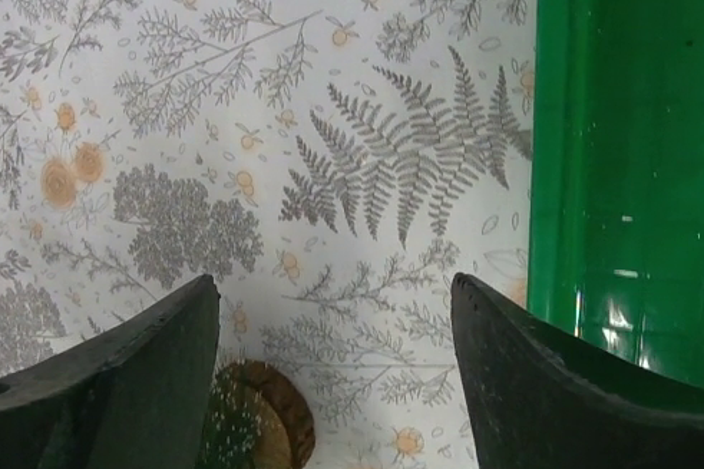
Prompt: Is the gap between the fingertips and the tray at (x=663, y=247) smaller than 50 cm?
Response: Yes

